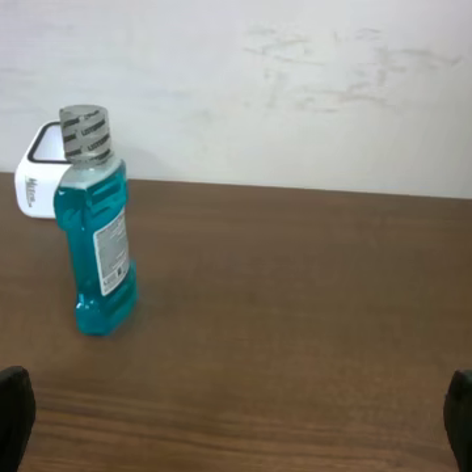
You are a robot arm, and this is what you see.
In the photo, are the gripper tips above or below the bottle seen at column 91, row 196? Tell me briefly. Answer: The gripper tips appear below the bottle seen at column 91, row 196 in the photo.
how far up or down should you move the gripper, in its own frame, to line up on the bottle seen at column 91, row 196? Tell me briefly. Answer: Move 24 millimetres down.
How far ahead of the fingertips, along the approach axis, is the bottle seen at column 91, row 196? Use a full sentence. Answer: The forward offset of the bottle seen at column 91, row 196 from the gripper's fingertips along the tool axis is 200 millimetres.
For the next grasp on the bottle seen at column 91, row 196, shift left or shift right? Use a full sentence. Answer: In the photo, the bottle seen at column 91, row 196 is found to the left of the gripper.
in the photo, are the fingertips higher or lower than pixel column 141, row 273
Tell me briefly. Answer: The fingertips are lower in the photo.
